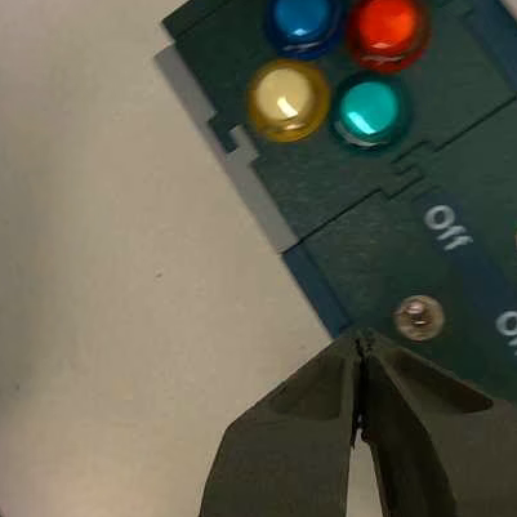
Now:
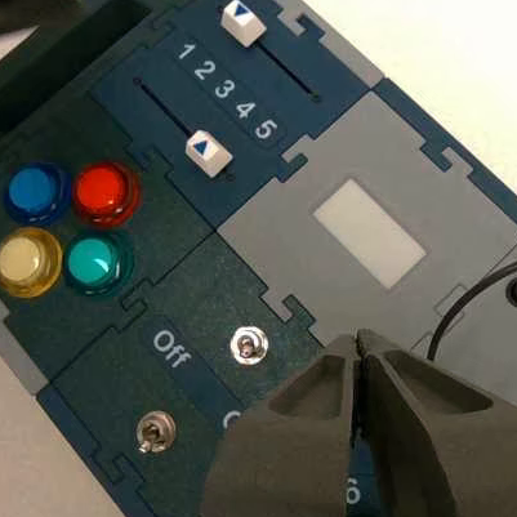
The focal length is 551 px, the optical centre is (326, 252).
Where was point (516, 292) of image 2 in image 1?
out of view
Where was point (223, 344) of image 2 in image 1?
[511, 234]
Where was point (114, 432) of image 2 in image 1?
[368, 309]
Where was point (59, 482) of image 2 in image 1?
[245, 345]
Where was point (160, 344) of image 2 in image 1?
[434, 221]
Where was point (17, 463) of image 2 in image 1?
[203, 317]
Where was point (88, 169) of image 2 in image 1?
out of view
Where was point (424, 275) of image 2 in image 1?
out of view
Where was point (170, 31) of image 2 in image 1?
out of view
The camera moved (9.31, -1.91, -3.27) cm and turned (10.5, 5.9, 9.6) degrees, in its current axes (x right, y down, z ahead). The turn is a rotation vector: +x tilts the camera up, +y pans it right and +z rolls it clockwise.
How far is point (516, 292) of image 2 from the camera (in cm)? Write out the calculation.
In image 1: out of view, so can't triangulate
Depth ≈ 23.4 cm
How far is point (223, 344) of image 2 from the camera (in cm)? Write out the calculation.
In image 1: (511, 234)
Lens distortion: small
With the camera's turn undone = (511, 234) rotated by (-10.5, -5.9, -9.6) degrees = (454, 309)
Parallax in x = 454 − 223 = 231 px
Pixels from centre = 454 − 326 = 128 px
Depth = (focal length × move right − pixels from centre × move ahead) / parallax = (551 × 9.31 − 128 × (-3.27)) / 231 = (5129.81 − (-418.56)) / 231 = 5548.37 / 231 = 24.0 cm
